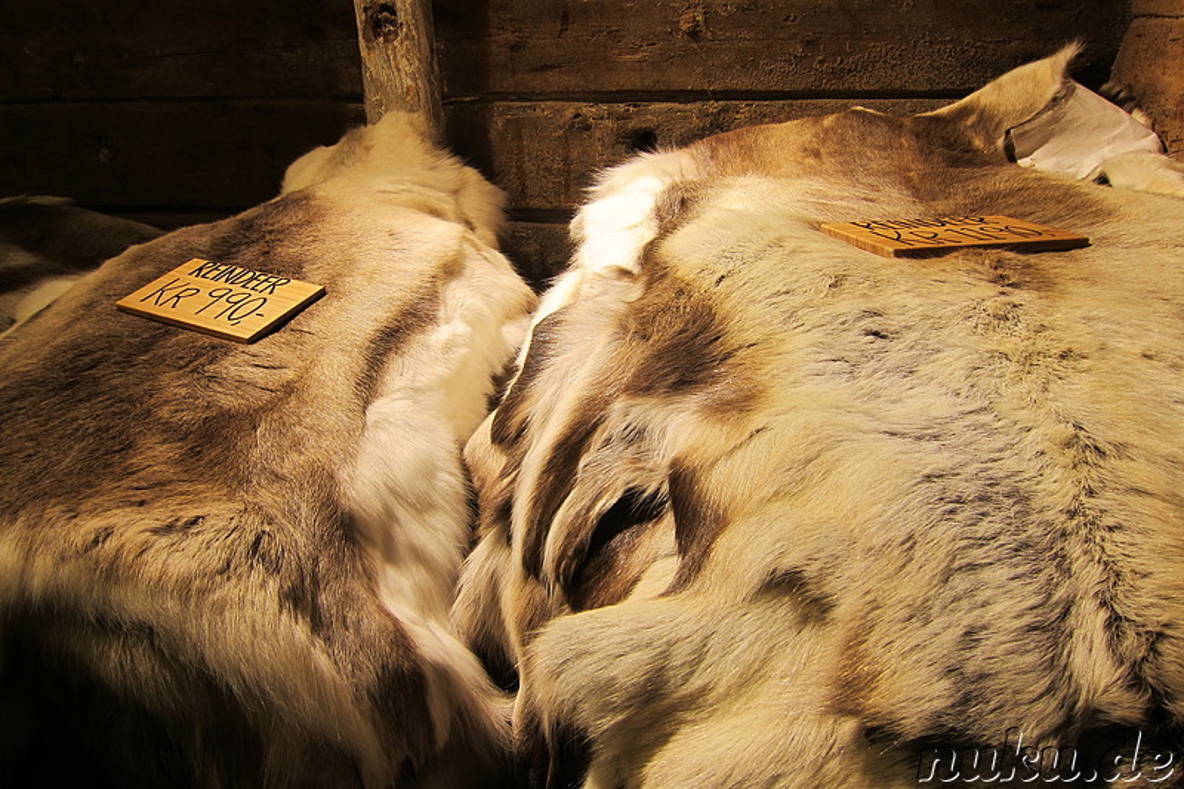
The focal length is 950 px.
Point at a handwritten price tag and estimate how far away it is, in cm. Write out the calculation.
Position in the image: (950, 234)
Edges: (820, 228), (1087, 240)
Span in the image = √((1087 − 820)² + (240 − 228)²) = 267 px
Actual span ≈ 17.0 cm
Distance = focal length × actual span ÷ span in the image = 950 × 17.0 ÷ 267 = 60.5 cm
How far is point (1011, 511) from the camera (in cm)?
41.2
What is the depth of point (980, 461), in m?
0.429
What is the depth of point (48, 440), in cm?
51.9
